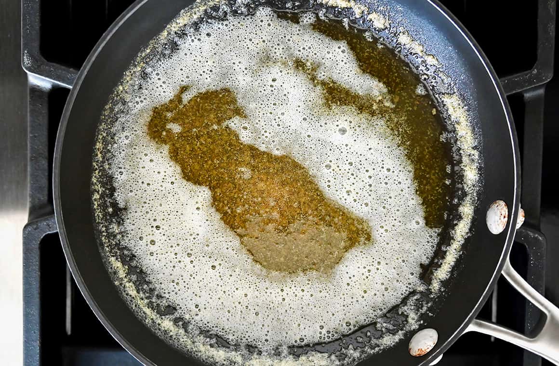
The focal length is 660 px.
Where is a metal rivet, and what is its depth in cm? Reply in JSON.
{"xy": [497, 216], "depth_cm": 34.2}
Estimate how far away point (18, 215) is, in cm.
36.6
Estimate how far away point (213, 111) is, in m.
0.358
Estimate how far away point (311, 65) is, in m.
0.361
